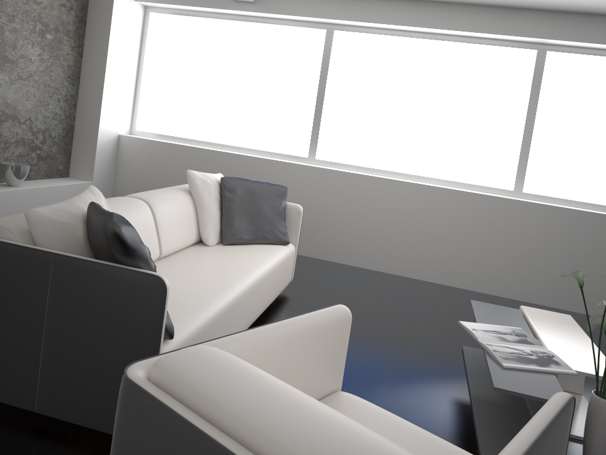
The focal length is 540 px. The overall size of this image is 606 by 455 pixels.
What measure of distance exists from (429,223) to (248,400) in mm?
4084

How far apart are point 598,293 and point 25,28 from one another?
17.6ft

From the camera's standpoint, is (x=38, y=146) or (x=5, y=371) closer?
(x=5, y=371)

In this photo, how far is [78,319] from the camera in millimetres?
2010

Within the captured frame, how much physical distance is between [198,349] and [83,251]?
47.0 inches

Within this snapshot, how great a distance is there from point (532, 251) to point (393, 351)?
212 cm

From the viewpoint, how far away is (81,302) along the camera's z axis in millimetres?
1999

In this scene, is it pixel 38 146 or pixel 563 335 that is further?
pixel 38 146

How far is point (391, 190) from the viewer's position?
502 cm

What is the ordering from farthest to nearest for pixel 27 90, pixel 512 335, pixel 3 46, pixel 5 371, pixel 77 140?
pixel 77 140 > pixel 27 90 > pixel 3 46 > pixel 512 335 > pixel 5 371

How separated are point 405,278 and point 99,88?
3475mm

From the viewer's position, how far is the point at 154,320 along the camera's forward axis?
1.95 m

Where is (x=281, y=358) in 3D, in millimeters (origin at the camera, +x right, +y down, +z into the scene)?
(-64, 375, 1637)

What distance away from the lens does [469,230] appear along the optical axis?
4897 mm

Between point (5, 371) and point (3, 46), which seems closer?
point (5, 371)

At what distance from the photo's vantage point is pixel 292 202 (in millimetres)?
5282

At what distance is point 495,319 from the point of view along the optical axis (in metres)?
3.16

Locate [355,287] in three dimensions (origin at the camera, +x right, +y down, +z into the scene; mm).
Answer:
(431, 482, 4528)

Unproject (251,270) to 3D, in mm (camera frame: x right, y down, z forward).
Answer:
(-295, 243, 3159)

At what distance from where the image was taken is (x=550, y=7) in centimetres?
435

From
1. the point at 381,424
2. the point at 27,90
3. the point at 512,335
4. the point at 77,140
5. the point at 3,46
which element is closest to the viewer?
the point at 381,424

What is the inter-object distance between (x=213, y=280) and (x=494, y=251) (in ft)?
9.64

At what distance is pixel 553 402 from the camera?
55.4 inches
